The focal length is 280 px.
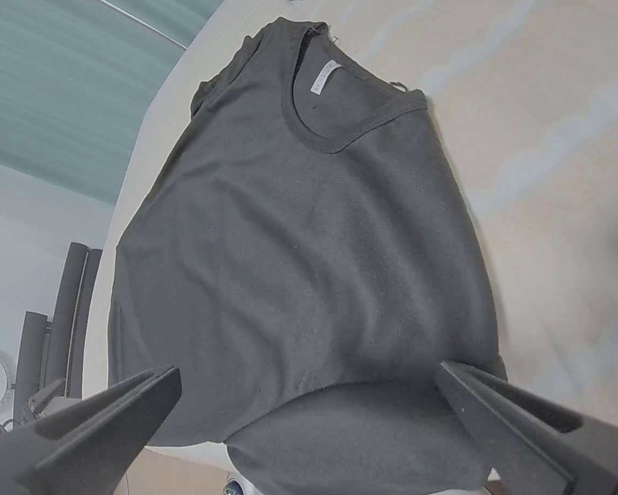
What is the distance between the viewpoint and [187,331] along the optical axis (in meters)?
0.251

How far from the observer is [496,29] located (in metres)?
0.117

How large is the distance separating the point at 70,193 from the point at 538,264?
297.4 cm

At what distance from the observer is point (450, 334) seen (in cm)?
10.2

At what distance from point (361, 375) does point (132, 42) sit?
1939 millimetres

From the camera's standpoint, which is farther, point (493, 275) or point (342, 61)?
point (342, 61)

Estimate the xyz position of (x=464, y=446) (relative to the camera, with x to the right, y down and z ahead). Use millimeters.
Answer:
(57, 73, 84)

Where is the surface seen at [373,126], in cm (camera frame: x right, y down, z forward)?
(3.9, -7.1, 15.5)

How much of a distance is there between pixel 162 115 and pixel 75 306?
1853 mm

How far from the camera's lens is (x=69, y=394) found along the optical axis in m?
1.461

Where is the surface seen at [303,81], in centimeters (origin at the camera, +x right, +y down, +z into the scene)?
(-0.4, -14.8, 22.7)

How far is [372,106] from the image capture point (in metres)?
0.164

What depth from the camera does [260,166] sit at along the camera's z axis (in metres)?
0.237

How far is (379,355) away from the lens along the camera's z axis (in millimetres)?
118

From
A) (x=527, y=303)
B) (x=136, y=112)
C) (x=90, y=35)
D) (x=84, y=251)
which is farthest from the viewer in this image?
(x=84, y=251)

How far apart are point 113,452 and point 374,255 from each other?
12.6cm

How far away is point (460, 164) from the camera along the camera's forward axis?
0.123 metres

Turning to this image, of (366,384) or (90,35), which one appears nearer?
(366,384)

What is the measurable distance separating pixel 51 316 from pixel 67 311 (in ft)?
0.534

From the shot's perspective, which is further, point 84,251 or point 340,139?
point 84,251

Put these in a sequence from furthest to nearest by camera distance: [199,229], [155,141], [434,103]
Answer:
[155,141] → [199,229] → [434,103]

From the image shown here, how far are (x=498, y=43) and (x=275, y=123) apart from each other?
0.186 metres

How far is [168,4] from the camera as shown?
1082 millimetres
